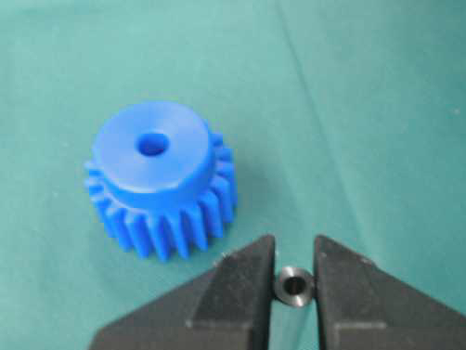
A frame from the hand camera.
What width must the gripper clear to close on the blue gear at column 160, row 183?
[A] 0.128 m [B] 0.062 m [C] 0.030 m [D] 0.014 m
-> [B]
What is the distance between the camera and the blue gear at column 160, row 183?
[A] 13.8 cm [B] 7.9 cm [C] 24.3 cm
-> [C]
